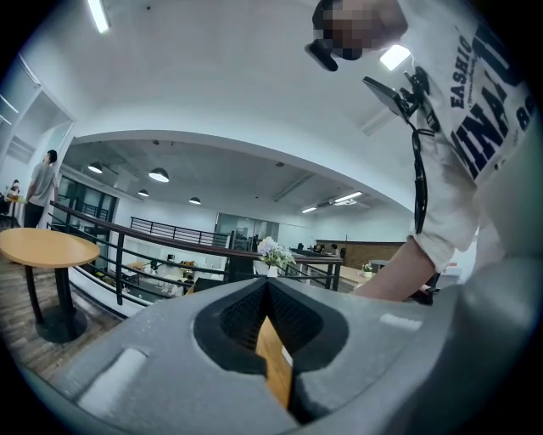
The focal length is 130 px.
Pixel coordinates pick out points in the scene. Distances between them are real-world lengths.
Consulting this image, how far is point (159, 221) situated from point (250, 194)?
4.993 meters

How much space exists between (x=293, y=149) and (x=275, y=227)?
18.009ft

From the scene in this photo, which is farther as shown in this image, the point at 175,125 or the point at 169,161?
the point at 169,161

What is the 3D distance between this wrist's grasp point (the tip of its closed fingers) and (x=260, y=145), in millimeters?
1491

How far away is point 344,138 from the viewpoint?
181.1 cm

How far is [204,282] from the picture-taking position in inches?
27.08

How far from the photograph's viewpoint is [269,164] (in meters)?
4.068

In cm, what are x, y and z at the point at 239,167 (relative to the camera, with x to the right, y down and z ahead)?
(-102.2, -172.4, 440.9)

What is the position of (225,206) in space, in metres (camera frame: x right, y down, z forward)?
(-2.059, -0.456, 5.982)

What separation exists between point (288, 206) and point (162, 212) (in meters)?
6.576

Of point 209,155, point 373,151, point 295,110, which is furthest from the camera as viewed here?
point 209,155

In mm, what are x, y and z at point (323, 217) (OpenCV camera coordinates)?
(2945, 85, 6449)

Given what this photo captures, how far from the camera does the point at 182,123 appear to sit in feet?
3.745

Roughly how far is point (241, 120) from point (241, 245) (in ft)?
19.000

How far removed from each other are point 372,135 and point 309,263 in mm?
2934

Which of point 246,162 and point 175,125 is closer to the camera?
point 175,125

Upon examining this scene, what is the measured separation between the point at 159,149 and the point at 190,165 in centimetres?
130.9

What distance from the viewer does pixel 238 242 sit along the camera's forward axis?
6.344 m

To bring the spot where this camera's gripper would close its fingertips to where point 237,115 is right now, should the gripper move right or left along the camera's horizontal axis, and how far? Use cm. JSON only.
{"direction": "left", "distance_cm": 38.1}

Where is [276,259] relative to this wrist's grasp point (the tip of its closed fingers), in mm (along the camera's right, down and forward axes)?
(46, 241, 714)

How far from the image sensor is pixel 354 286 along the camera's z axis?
1.311 metres

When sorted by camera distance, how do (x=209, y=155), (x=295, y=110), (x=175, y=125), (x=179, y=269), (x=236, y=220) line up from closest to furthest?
(x=175, y=125) → (x=295, y=110) → (x=209, y=155) → (x=236, y=220) → (x=179, y=269)

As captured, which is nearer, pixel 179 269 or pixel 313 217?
pixel 313 217

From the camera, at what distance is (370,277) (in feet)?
4.644

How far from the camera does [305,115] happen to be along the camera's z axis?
5.369 ft

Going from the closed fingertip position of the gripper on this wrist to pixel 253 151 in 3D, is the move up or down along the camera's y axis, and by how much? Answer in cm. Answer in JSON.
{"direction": "up", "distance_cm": 82.3}

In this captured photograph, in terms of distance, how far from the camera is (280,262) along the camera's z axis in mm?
824
